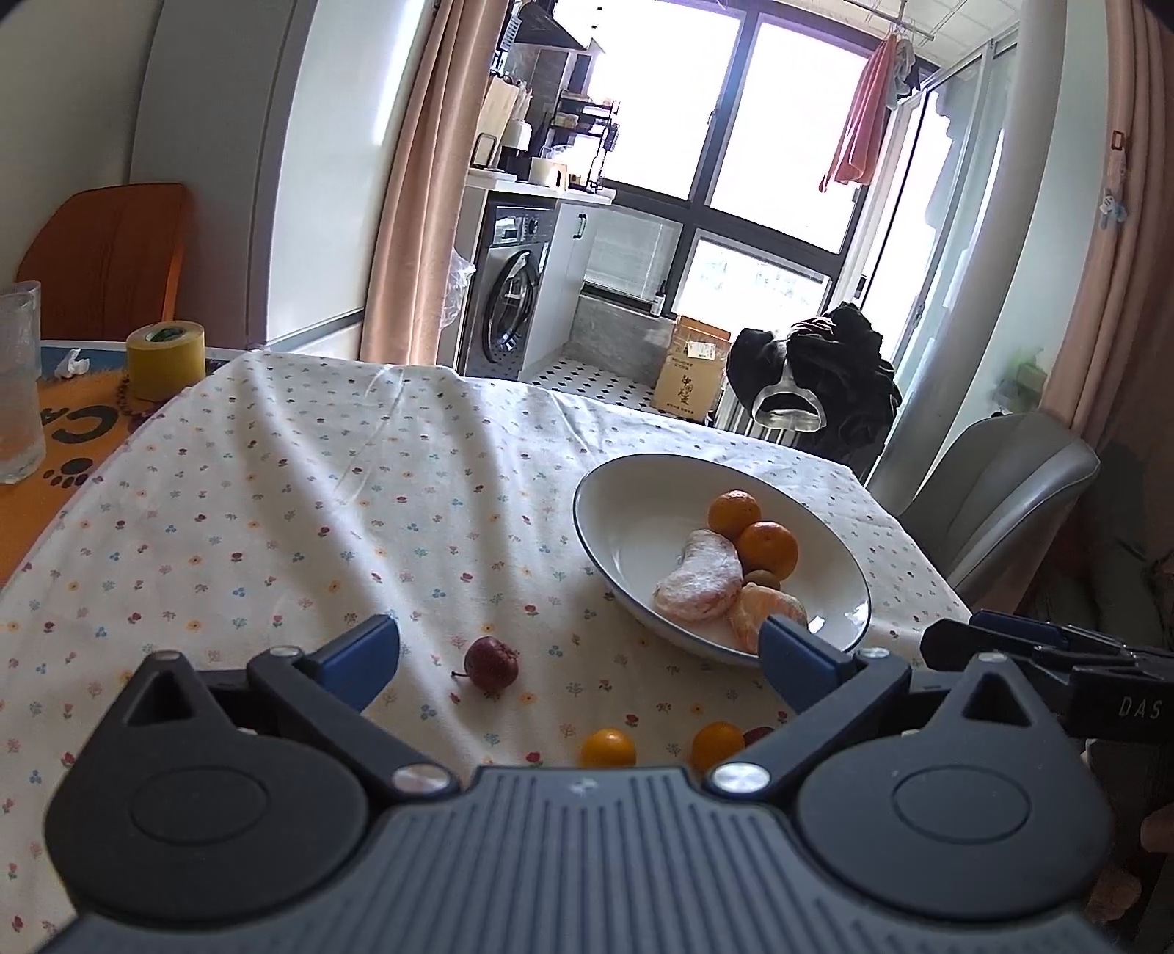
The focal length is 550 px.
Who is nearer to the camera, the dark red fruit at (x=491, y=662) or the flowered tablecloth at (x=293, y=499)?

Should be the dark red fruit.

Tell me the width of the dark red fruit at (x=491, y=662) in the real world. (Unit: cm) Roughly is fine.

It's about 3 centimeters across.

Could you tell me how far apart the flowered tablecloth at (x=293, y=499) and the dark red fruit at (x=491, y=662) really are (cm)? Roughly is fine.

Somewhere around 17 centimeters.

